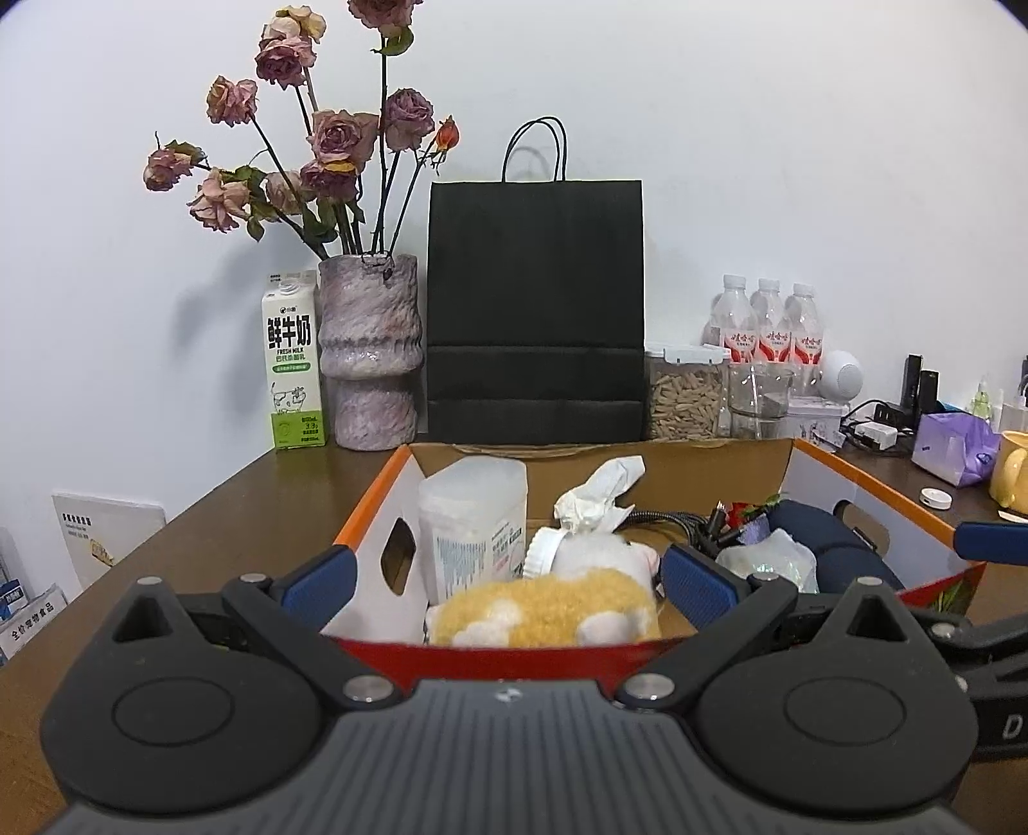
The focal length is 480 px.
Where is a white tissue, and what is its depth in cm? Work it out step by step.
Location: (586, 509)
Endpoints: (589, 477), (623, 521)
Span in the image = √((623 - 589)² + (521 - 477)²) = 56 px
Real span ≈ 4.1 cm
Depth = focal length · real span / span in the image = 480 · 4.1 / 56 = 35.1 cm
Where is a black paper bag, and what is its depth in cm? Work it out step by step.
Location: (533, 331)
Endpoints: (427, 314), (642, 310)
Span in the image = √((642 - 427)² + (314 - 310)²) = 215 px
Real span ≈ 24.9 cm
Depth = focal length · real span / span in the image = 480 · 24.9 / 215 = 55.6 cm
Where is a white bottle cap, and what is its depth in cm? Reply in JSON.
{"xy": [544, 546], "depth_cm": 25.9}
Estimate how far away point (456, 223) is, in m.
0.520
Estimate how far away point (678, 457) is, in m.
0.363
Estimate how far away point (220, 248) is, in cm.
62.2
